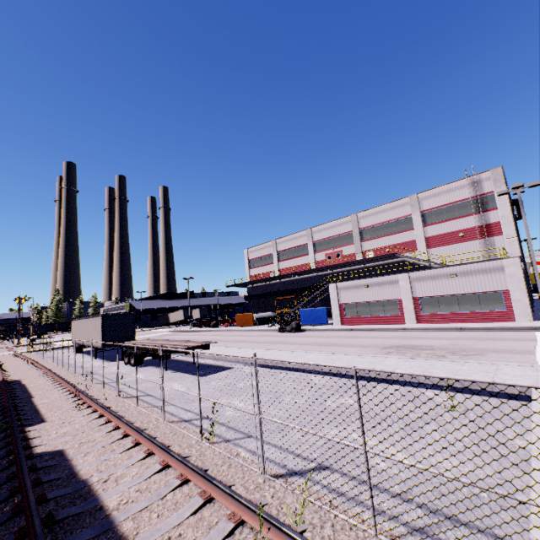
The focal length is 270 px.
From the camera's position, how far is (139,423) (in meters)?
7.66

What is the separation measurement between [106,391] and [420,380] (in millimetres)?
12593

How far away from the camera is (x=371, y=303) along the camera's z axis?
28.9 metres

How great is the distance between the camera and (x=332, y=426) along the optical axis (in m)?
7.29

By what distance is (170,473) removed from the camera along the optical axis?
5113mm

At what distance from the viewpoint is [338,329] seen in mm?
27578

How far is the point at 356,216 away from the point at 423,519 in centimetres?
3807

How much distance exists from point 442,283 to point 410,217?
12.6 metres

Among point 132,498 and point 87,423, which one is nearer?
point 132,498

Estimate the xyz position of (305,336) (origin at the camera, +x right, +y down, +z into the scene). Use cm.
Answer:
(338, 640, 2609)

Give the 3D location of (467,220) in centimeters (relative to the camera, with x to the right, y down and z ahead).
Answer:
(2170, -544, 2973)

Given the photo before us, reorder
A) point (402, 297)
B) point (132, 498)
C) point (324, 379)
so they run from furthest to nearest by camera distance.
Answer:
1. point (402, 297)
2. point (324, 379)
3. point (132, 498)

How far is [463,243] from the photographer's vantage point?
29875 millimetres

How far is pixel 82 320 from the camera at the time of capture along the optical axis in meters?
28.9

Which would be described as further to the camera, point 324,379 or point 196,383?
point 196,383

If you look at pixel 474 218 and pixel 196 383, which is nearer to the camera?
pixel 196 383

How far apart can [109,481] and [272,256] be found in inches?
1813

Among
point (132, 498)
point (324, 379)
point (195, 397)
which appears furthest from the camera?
point (324, 379)

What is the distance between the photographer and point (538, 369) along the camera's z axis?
896 centimetres

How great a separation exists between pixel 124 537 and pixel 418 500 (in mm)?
4233

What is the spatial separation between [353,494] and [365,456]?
1.36m

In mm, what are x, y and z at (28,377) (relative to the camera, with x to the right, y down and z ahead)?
(-14703, 6543, 16422)

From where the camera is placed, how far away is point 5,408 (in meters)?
10.1
